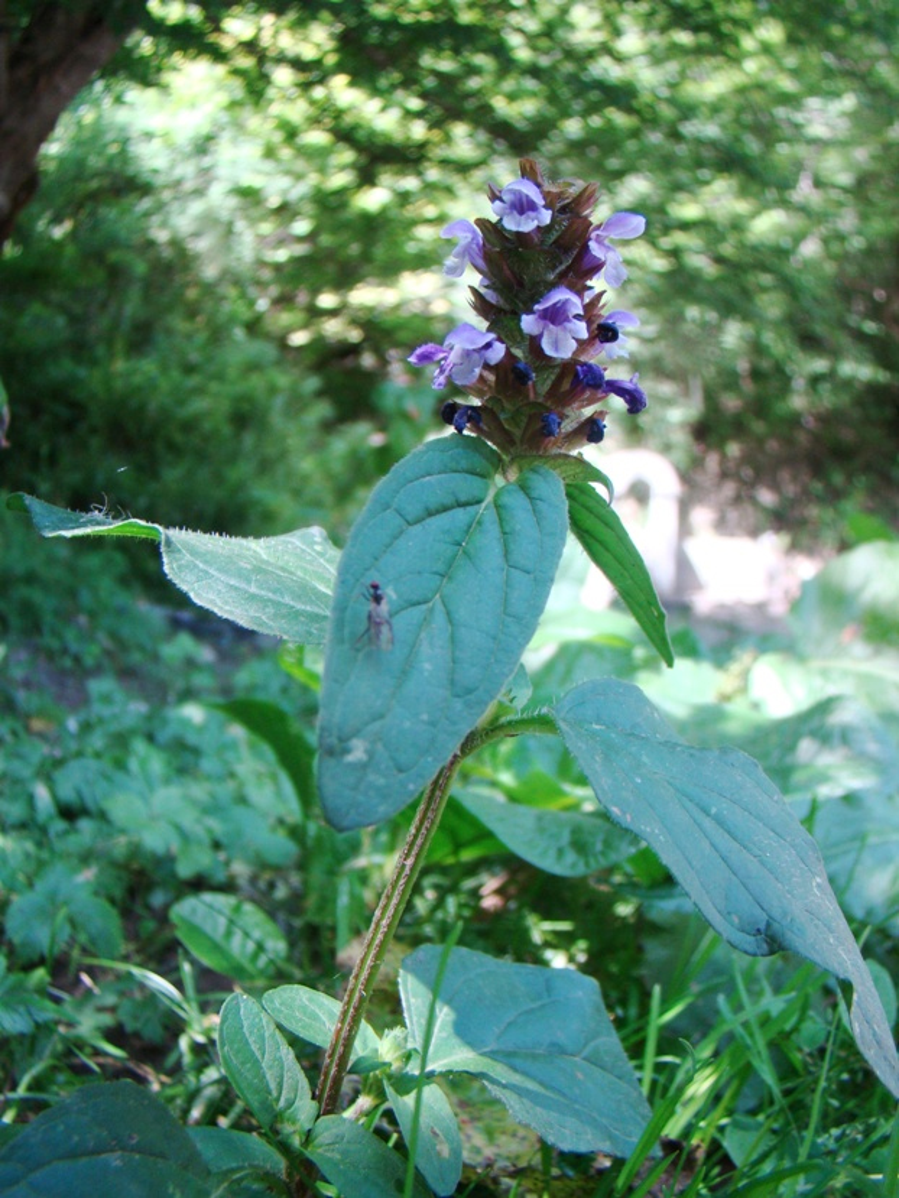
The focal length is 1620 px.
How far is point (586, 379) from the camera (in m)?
0.172
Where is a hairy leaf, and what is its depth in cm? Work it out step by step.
Location: (528, 1046)
Edges: (406, 957), (643, 1127)
Size in the image = sqrt((643 - 406)^2 + (1127 - 957)^2) = 292 px
True size: about 3.3 cm
Distance = focal length * true size / size in the image = 1620 * 3.3 / 292 = 18.3 cm
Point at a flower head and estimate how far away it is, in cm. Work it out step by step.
Location: (542, 335)
Edges: (525, 454), (539, 168)
Size in the image = sqrt((539 - 525)^2 + (454 - 168)^2) = 286 px
True size: about 3.1 cm
Distance = focal length * true size / size in the image = 1620 * 3.1 / 286 = 17.6 cm
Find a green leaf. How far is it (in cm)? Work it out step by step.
Location: (437, 616)
Edges: (344, 827), (497, 457)
Size in the image = sqrt((497 - 344)^2 + (827 - 457)^2) = 400 px
True size: about 3.8 cm
Distance = focal length * true size / size in the image = 1620 * 3.8 / 400 = 15.4 cm
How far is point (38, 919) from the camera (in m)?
0.228
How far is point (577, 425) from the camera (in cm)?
18.0
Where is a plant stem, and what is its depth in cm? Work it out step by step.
Location: (383, 934)
Edges: (320, 1113), (453, 755)
Size in the image = sqrt((453 - 320)^2 + (1113 - 755)^2) = 382 px
True size: about 4.1 cm
Distance = focal length * true size / size in the image = 1620 * 4.1 / 382 = 17.4 cm
